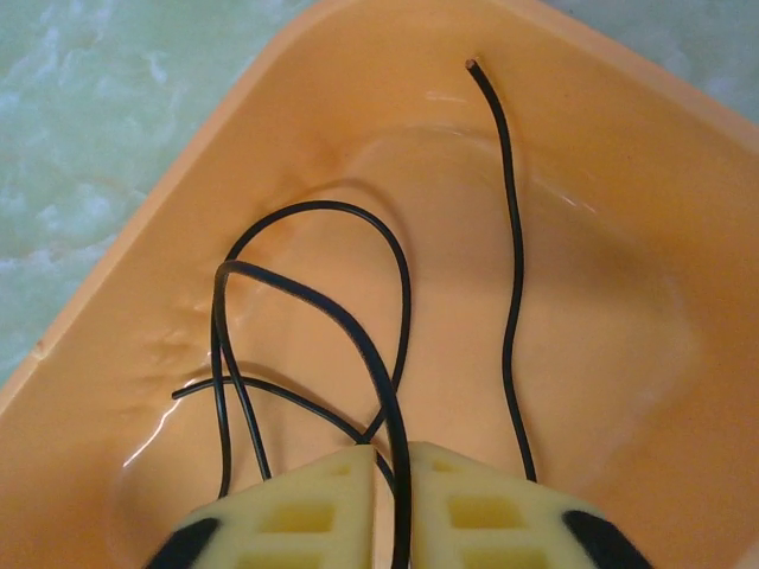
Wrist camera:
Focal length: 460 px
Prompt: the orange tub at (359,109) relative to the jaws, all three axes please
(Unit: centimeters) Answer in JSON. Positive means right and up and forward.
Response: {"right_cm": -0.9, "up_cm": 6.1, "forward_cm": 9.6}

